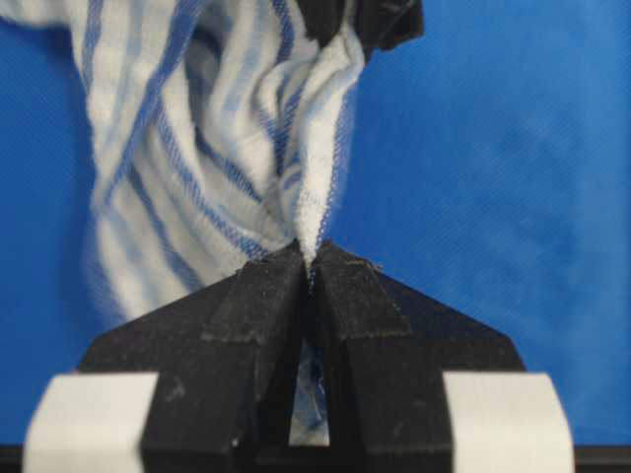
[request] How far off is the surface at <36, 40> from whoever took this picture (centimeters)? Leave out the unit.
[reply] 18.9
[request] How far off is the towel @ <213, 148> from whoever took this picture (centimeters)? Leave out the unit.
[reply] 16.7
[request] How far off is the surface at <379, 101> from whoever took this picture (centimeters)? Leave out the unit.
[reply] 20.3
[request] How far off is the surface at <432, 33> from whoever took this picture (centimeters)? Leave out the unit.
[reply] 20.6
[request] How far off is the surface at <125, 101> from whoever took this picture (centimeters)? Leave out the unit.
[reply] 17.4
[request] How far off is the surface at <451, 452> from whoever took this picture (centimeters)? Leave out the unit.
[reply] 6.9
